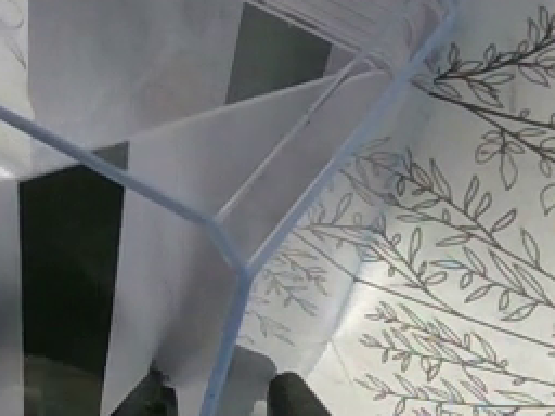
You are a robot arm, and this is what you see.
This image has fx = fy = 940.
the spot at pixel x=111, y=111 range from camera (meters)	0.18
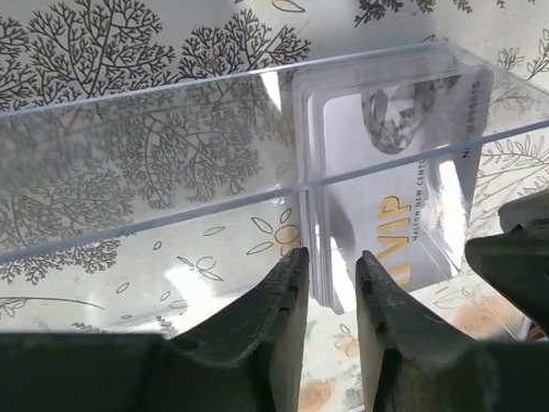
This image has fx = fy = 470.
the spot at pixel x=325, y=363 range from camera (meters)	0.24
